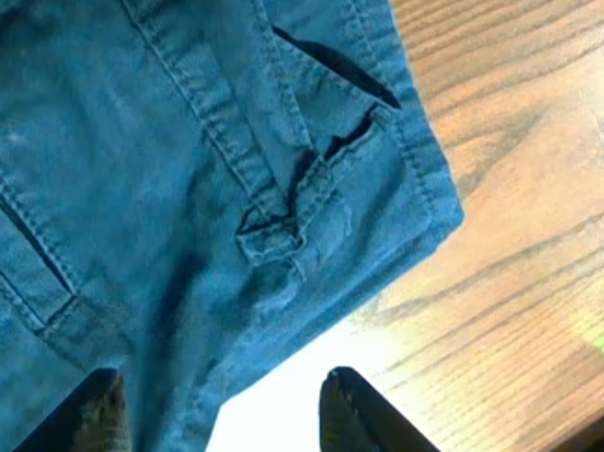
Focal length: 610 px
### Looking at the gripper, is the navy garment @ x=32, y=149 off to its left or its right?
left

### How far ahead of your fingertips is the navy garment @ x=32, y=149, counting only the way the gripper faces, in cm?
10

